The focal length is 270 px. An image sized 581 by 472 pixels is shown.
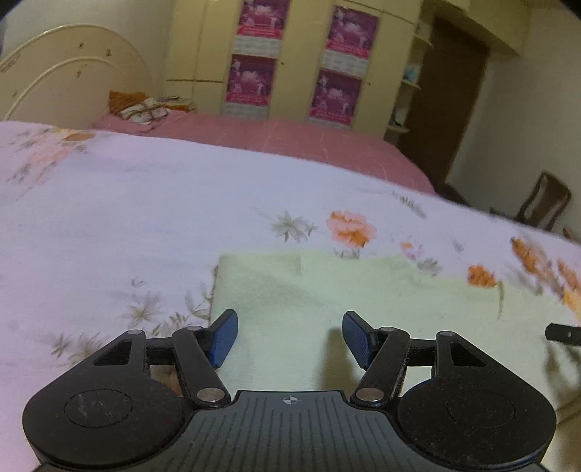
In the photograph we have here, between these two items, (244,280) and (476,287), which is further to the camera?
(476,287)

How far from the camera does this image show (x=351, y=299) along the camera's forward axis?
189mm

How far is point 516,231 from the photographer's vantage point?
40.0 cm

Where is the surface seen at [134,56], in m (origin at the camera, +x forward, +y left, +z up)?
(1.230, 1.046, 1.299)

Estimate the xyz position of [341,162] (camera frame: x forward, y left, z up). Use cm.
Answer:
(119.6, -23.1, 41.1)

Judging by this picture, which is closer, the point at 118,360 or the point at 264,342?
the point at 118,360

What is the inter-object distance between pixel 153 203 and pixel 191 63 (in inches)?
91.13

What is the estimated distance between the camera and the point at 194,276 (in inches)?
7.27

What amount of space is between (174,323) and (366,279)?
0.476 feet

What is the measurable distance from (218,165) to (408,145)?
118.74 inches

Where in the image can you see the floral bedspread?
(127, 217)

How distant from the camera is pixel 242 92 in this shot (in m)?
2.002

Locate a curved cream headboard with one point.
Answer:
(73, 73)

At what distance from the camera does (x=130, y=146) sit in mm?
313

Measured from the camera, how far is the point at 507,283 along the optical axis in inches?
10.15

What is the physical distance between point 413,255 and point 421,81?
299.0 centimetres

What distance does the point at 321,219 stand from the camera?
0.274 meters

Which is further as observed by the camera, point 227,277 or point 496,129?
point 496,129

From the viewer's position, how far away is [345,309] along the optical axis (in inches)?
7.11
